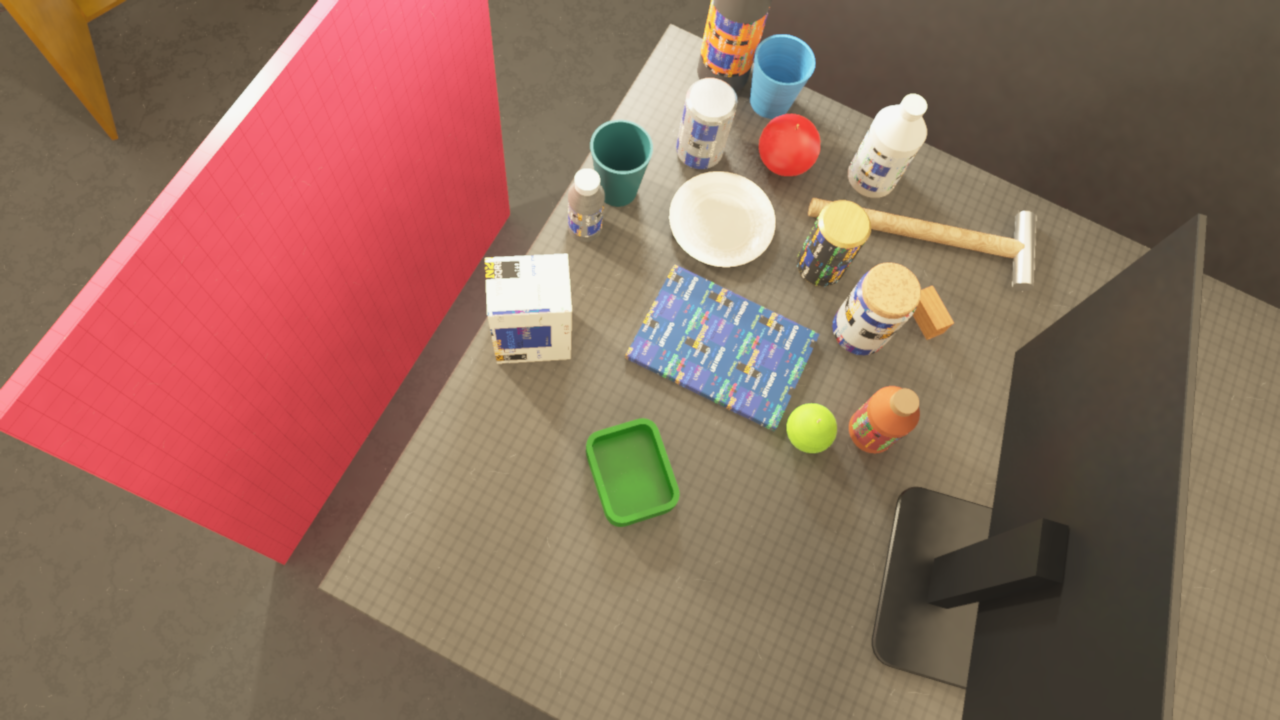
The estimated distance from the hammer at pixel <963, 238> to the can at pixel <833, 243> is 0.24 m.
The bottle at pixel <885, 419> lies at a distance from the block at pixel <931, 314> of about 0.20 m.
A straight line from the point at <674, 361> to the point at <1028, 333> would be 0.48 m long.
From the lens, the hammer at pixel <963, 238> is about 1.26 m away.
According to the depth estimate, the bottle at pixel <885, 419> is 1.08 m from the camera.
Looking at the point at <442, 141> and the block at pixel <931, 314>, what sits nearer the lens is the block at pixel <931, 314>.
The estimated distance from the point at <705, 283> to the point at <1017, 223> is 0.45 m.
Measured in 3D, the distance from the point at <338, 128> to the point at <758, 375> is 0.68 m.
